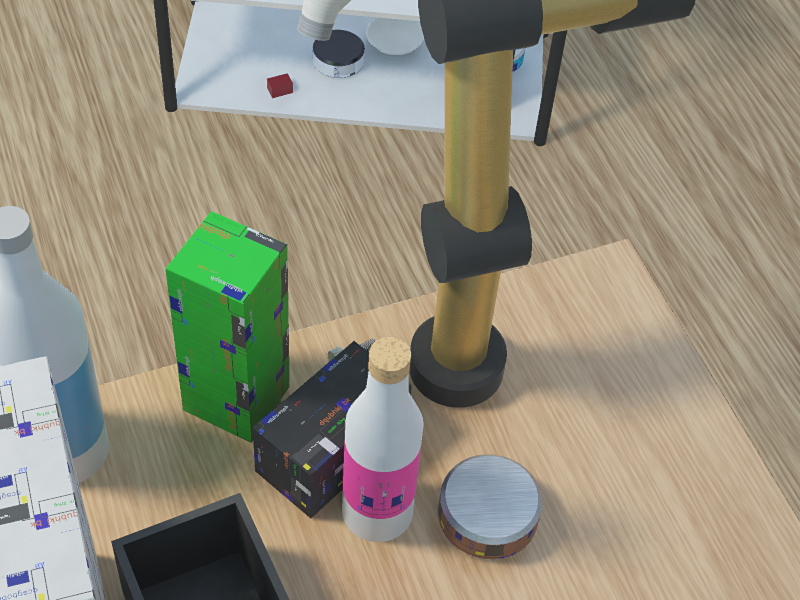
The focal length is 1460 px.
### How much is the distance from point column 461, row 81 to the can at column 489, row 506?
[A] 0.4m
[B] 1.4m
[C] 0.7m
A

### Compared with point column 13, row 417, is the box at column 312, row 433 closer to the camera?
[A] Yes
[B] No
B

### Give the depth of the bottle at column 53, row 334 relative to the camera.
[A] 1.1m
[B] 1.7m
A

### i need the depth for point column 265, row 380
[A] 0.7m
[B] 0.4m
[C] 1.2m
[D] 2.1m
C

### Which of point column 407, row 182 and point column 323, row 405 is the camera farther from?
[A] point column 407, row 182
[B] point column 323, row 405
A

